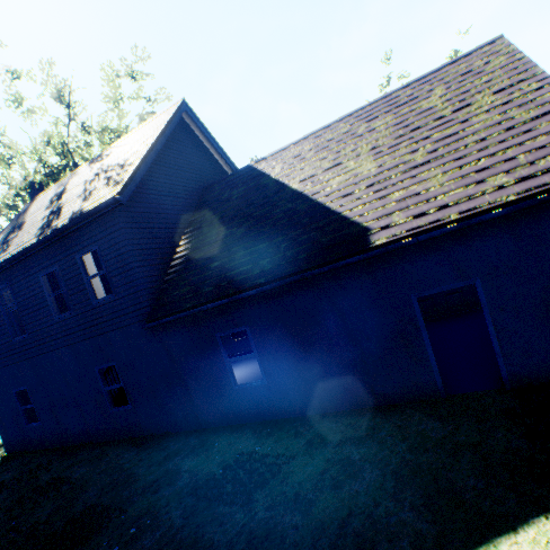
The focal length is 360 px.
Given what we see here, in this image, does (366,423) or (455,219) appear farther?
(366,423)

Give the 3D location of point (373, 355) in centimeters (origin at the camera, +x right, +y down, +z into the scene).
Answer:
(217, 181, 794)

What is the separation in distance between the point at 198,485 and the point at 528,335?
22.8 feet

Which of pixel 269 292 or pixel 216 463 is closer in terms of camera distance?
pixel 216 463

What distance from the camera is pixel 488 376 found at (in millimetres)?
7816

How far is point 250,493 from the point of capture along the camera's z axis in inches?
233

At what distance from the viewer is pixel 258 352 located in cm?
903

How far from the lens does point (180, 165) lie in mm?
14043

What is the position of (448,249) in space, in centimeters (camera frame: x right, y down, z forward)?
(333, -46, 720)

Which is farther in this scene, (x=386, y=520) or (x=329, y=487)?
(x=329, y=487)

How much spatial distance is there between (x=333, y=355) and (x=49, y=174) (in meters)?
27.6

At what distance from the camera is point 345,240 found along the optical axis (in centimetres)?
803

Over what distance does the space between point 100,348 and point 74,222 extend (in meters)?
3.97

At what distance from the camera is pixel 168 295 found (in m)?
10.3

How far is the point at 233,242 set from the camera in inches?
414

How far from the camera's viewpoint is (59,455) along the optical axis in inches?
458

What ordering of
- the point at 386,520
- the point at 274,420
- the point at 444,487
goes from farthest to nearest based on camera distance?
the point at 274,420, the point at 444,487, the point at 386,520

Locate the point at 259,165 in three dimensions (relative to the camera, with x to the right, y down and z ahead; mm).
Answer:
(-588, -3935, 13557)

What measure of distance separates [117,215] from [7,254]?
5618 millimetres

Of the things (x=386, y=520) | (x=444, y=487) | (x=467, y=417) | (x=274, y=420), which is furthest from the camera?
(x=274, y=420)

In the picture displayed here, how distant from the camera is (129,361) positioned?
1079 centimetres

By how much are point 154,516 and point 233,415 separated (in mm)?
3604

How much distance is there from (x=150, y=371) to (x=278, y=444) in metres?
4.91
